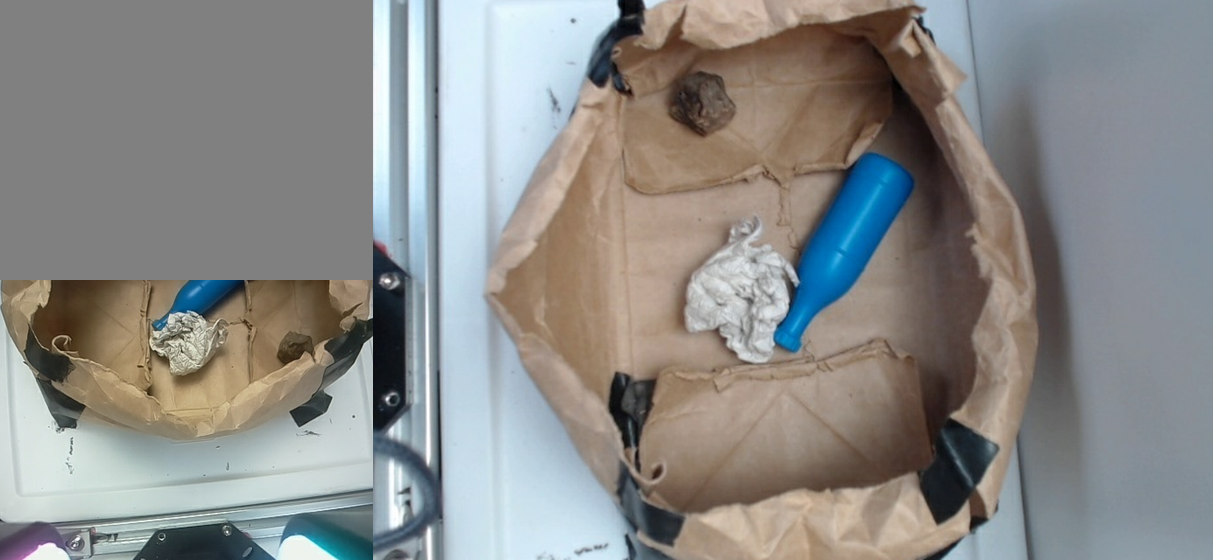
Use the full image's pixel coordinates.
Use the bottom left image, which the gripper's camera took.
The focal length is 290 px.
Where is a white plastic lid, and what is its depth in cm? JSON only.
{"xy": [186, 461], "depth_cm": 28.6}
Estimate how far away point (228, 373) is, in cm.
29.3
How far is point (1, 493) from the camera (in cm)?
28.7
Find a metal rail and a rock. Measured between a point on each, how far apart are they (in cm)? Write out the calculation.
Metal rail: at (266, 517), depth ≈ 28.1 cm
Rock: at (295, 347), depth ≈ 25.9 cm
Difference in the image plane ≈ 16.2 cm
Depth difference = 28.1 - 25.9 = 2.2 cm
Total distance = √(difference in the image plane² + depth difference²) = √(16.2² + 2.2²) = 16.3 cm
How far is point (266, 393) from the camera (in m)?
0.17
